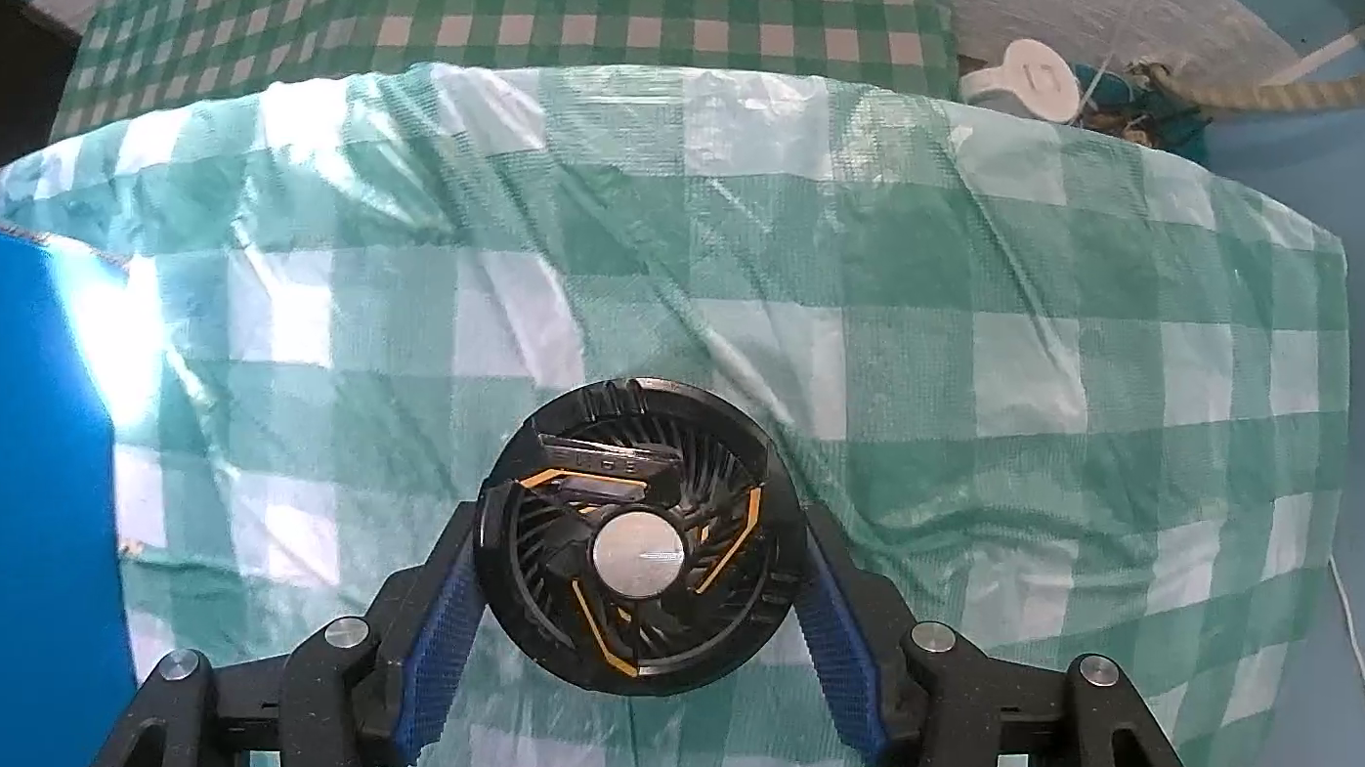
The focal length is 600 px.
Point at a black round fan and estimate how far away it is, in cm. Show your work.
Pixel: (639, 543)
Edges: (476, 536), (804, 536)
Size in pixels = 804 - 476 = 328 px
Actual size ≈ 6.1 cm
Distance = focal length × actual size / size in pixels = 600 × 6.1 / 328 = 11.2 cm
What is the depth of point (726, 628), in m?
0.101
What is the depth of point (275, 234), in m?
0.136
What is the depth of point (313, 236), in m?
0.136
